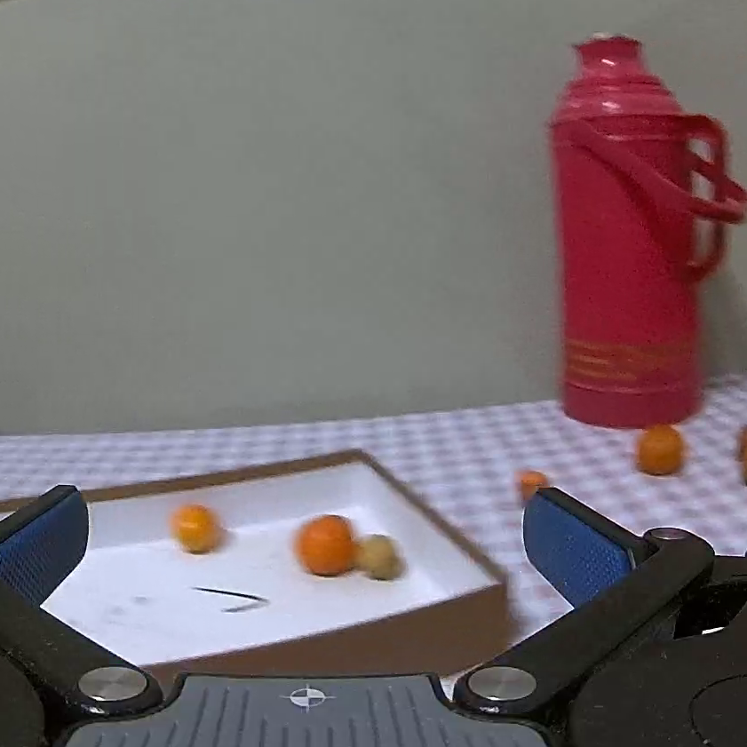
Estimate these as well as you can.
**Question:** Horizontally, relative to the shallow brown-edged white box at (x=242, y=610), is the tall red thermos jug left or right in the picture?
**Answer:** right

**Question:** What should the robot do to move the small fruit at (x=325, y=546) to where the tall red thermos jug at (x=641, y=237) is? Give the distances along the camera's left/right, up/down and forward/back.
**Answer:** 288 mm to the right / 212 mm up / 154 mm forward

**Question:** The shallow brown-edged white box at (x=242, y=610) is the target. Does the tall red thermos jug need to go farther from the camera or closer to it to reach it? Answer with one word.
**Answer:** closer

